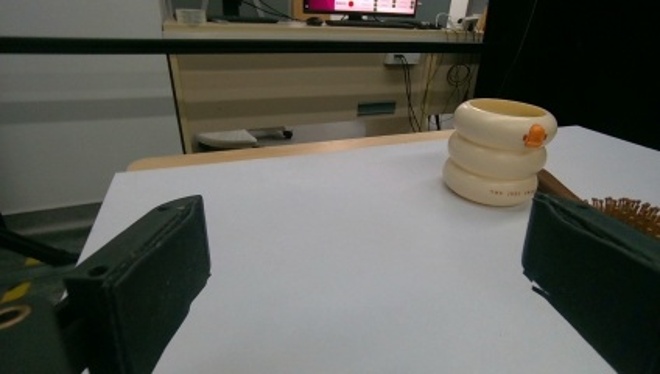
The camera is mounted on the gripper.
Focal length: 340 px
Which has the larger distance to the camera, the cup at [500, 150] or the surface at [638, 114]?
the surface at [638, 114]
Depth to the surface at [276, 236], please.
30.3 centimetres
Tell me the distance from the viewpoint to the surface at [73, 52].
88.0 centimetres
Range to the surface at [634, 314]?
6.1 centimetres
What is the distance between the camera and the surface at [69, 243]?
128.3 centimetres
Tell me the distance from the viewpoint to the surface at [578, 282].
7.1 centimetres
